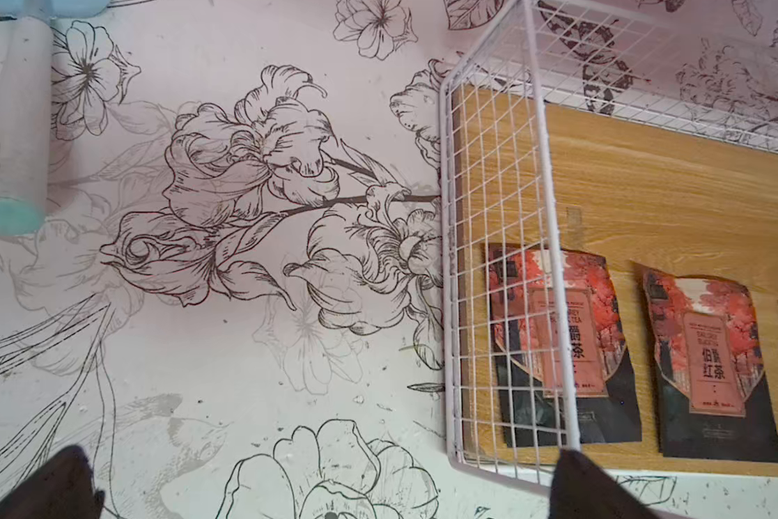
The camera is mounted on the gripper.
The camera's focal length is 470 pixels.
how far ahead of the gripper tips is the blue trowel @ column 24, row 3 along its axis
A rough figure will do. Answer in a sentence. The blue trowel @ column 24, row 3 lies ahead of the gripper tips, along the gripper axis, by 19 cm.
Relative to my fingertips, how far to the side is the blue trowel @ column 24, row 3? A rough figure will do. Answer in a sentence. The side-to-side move that centers the gripper on the blue trowel @ column 24, row 3 is 15 cm left.
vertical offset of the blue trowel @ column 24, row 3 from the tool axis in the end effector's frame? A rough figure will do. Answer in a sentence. Looking through the wrist camera, the vertical separation between the gripper's forward line and the blue trowel @ column 24, row 3 is 7 cm up.
